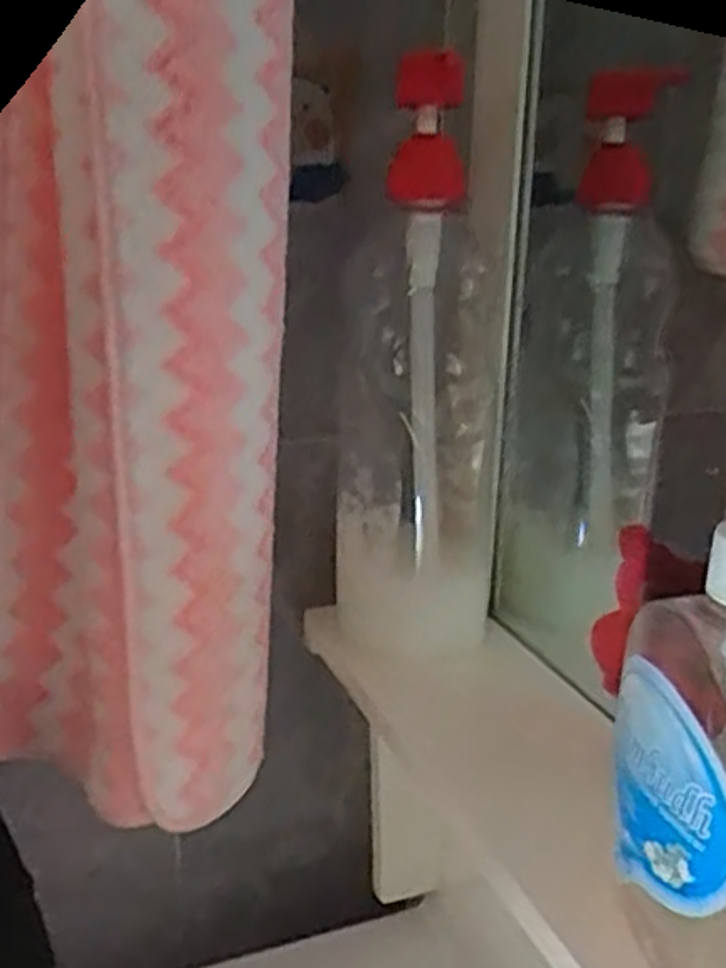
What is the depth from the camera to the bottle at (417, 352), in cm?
49.2
